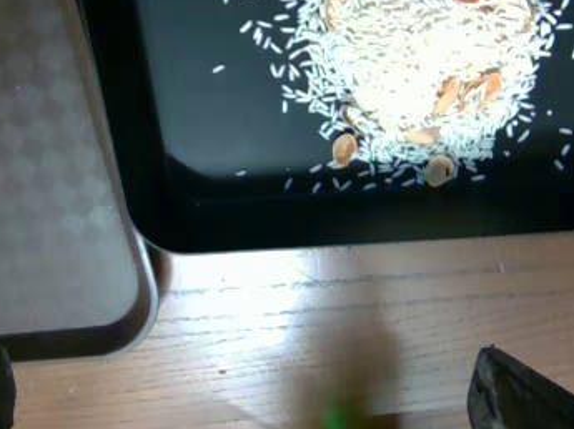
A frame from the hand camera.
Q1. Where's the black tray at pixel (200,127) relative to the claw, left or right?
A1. Left

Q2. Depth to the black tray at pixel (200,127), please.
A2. About 26.6 cm

